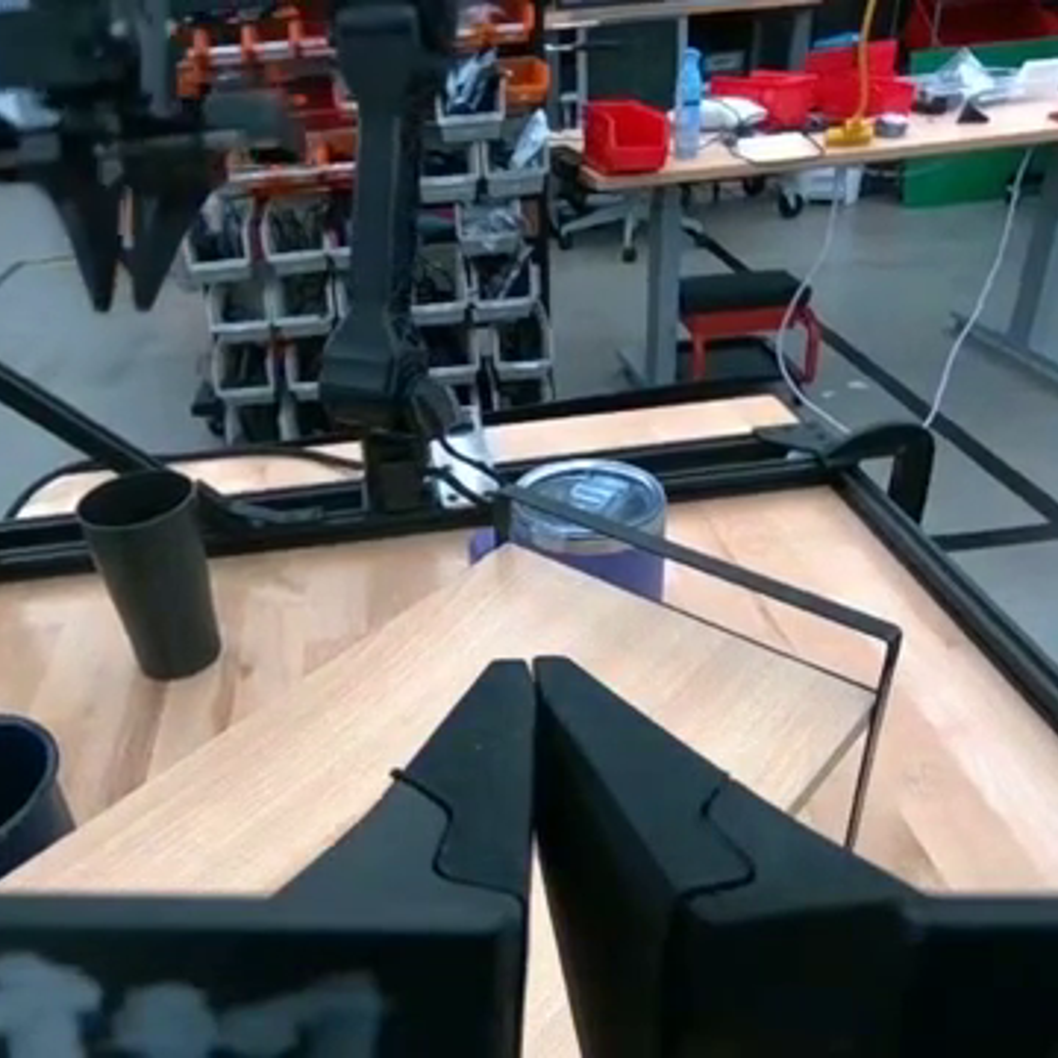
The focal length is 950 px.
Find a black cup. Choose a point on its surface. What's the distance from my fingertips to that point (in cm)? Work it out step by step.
Where the fingertips would meet: at (526, 696), depth ~ 10.9 cm
Black cup: at (139, 512), depth ~ 63.8 cm
Ahead = object depth - fingertip depth = 63.8 - 10.9 = 52.9 cm
Right of the fingertips ~ -20.8 cm
Down from the fingertips ~ -3.3 cm
Total distance = sqrt(ahead**2 + right**2 + down**2) = sqrt(52.9**2 + (-20.8)**2 + (-3.3)**2) = 56.9 cm
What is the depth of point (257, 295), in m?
2.339
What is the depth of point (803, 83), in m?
2.446
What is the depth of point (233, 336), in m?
2.367
